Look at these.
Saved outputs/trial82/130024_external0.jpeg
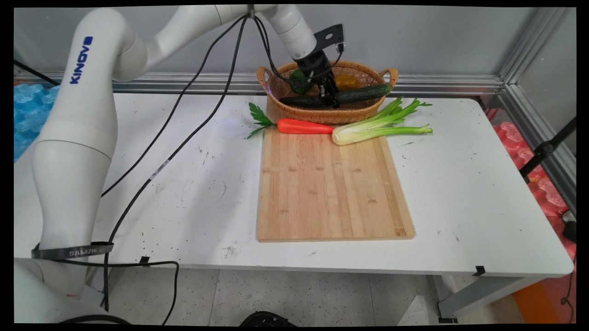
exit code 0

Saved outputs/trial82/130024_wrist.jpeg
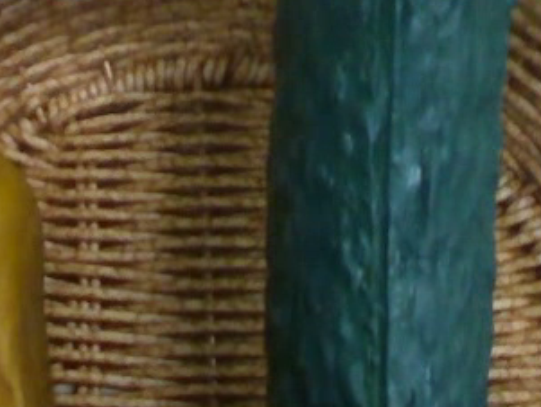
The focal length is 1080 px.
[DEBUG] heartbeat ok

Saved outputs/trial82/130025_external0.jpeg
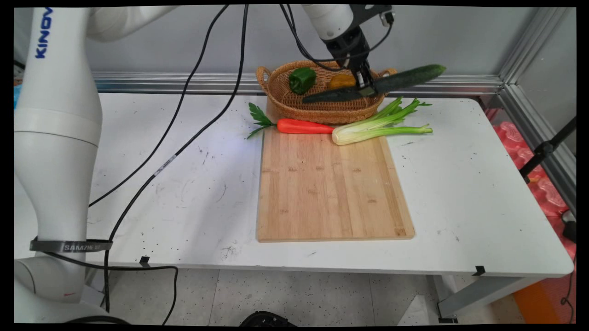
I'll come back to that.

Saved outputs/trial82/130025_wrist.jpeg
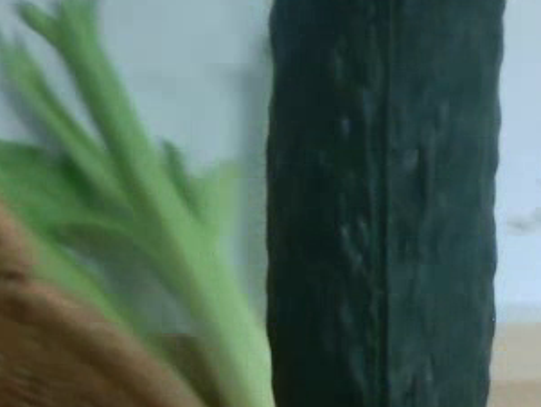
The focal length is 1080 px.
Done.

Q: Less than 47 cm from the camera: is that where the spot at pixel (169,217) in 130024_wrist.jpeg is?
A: yes
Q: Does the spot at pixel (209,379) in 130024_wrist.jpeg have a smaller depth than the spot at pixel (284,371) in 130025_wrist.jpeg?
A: no
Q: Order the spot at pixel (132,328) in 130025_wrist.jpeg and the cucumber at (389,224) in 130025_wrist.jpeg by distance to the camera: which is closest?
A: the cucumber at (389,224) in 130025_wrist.jpeg
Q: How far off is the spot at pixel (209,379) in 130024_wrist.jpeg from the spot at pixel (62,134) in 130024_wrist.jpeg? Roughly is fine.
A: 7 cm
